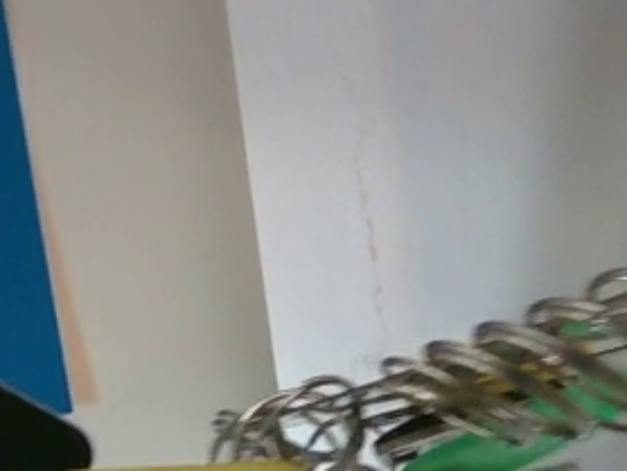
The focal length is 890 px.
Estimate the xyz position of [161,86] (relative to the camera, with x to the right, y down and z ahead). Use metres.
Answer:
(-0.099, -0.097, 0.585)

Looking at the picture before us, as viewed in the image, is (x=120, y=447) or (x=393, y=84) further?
(x=120, y=447)

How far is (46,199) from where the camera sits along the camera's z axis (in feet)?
1.877

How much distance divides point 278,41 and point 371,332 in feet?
0.525

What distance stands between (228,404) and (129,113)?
0.208 m

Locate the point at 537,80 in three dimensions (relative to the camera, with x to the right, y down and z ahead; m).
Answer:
(0.060, -0.041, 0.232)

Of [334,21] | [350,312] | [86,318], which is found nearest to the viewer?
[334,21]

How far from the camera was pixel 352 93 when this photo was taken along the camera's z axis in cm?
36.3

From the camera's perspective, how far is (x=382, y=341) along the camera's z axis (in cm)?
37.8

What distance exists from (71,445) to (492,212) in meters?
0.137

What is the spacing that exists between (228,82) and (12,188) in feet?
0.504

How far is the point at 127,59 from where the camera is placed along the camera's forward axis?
0.578 meters

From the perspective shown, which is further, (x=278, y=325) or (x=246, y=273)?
(x=246, y=273)

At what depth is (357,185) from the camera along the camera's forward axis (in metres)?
0.377

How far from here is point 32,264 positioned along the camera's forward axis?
1.883 ft

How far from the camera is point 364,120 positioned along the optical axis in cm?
35.6

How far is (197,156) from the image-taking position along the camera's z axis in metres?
0.596
